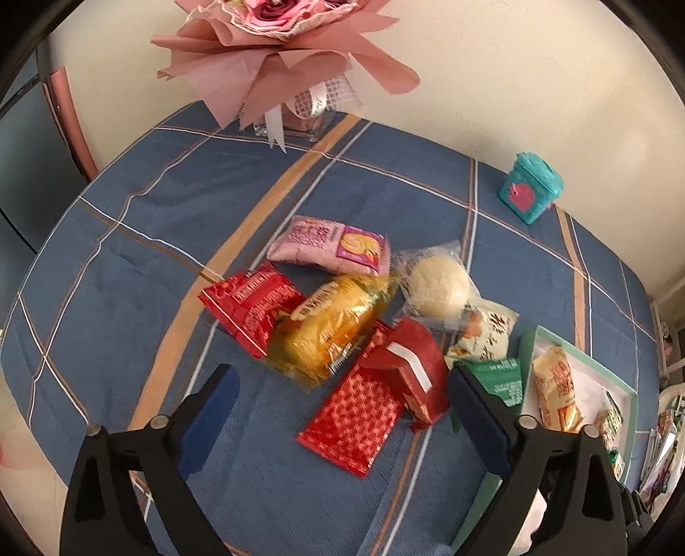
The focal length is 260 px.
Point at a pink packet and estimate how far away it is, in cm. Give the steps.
Pixel: (338, 248)
Edges: (279, 236), (389, 258)
Size in pixels = √((389 − 279)² + (258 − 236)²) = 112 px
Real size ≈ 10.0 cm
Depth = focal length × real size ÷ size in pixels = 260 × 10.0 ÷ 112 = 23.2 cm
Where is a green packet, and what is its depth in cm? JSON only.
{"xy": [500, 377], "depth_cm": 17.0}
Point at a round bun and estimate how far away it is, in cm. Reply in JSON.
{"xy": [439, 284], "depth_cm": 20.0}
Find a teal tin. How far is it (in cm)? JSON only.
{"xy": [531, 188], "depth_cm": 27.5}
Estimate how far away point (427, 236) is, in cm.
27.2
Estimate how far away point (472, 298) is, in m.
0.20
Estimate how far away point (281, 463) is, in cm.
16.3
